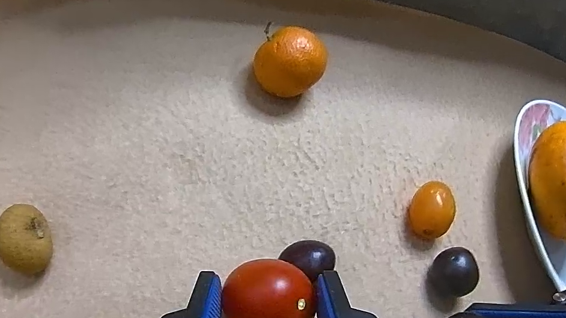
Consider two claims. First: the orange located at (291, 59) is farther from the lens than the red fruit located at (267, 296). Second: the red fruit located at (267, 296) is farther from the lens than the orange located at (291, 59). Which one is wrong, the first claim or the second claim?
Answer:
the second claim
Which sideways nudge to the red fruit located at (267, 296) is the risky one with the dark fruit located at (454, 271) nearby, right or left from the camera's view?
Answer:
right
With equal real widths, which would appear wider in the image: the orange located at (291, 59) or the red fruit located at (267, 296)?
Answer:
the red fruit
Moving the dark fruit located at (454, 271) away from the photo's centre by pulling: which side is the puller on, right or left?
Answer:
right
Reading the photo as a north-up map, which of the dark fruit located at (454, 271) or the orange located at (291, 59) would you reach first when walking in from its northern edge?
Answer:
the orange
